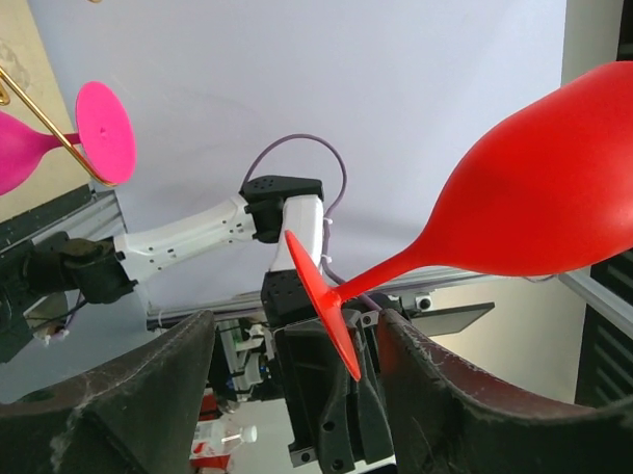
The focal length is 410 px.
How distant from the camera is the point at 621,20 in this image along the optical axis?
189.6cm

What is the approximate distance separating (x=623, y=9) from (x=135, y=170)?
88.89 inches

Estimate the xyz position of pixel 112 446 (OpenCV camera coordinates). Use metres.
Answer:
(-0.034, 0.035, 0.066)

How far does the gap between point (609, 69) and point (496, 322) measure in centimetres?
271.1

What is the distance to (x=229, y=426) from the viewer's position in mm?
806

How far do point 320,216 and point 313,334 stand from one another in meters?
0.322

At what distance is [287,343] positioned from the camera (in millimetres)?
269

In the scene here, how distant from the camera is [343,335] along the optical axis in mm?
165

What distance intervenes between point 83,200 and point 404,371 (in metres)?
0.815

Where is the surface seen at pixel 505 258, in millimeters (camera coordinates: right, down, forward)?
(81, 9, 171)

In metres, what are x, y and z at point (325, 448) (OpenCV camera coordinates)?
(0.006, 0.135, 0.255)

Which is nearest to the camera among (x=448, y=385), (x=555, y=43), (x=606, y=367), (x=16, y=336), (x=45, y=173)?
(x=448, y=385)

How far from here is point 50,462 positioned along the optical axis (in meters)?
0.052

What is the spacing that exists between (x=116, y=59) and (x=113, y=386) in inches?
32.89

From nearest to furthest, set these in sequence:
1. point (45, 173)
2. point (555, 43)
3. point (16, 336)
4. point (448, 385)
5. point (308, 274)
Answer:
1. point (448, 385)
2. point (308, 274)
3. point (16, 336)
4. point (45, 173)
5. point (555, 43)

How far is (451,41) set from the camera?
724mm

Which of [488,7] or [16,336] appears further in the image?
[488,7]

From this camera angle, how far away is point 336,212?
854mm

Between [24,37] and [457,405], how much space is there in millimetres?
855

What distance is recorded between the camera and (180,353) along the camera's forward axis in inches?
3.90

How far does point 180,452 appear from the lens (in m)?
0.099

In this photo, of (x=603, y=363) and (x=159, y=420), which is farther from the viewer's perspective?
(x=603, y=363)
